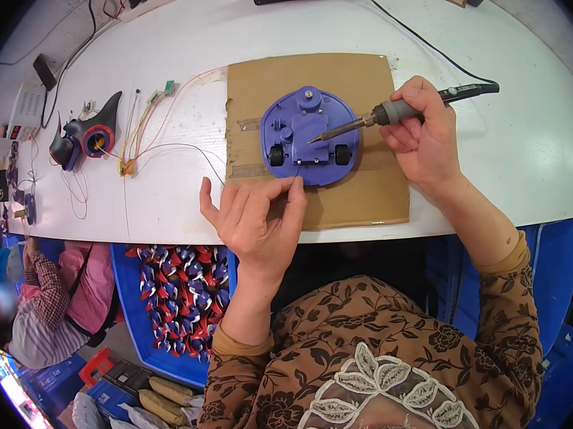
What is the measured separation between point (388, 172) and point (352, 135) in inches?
2.43

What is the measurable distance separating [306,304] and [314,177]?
23.0 centimetres

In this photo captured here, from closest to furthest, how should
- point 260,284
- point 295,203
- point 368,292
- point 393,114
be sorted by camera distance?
point 393,114 → point 295,203 → point 260,284 → point 368,292

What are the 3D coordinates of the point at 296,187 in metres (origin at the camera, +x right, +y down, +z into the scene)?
(0.010, -0.027, 0.212)

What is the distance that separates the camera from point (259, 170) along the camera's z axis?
0.250 metres

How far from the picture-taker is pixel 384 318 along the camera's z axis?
273mm

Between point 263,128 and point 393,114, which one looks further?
point 263,128

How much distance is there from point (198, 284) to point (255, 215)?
0.474 m

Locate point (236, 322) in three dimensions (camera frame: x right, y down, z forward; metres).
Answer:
(-0.068, 0.143, 0.263)

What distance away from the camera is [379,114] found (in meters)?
0.164

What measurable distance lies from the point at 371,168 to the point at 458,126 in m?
0.159

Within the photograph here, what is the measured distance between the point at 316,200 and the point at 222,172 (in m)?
0.119

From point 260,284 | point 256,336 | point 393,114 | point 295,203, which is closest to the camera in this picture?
point 393,114

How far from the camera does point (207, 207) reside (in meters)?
0.229

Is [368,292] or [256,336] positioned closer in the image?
[256,336]

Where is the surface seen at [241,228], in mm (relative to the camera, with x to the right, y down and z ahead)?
(-39, 12, 187)

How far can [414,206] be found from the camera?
24.2cm

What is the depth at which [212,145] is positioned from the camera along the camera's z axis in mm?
259

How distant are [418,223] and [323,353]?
20.3 cm

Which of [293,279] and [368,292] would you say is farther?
[293,279]

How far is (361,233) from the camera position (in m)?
0.253

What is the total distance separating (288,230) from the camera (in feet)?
0.695

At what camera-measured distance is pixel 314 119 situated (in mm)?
213
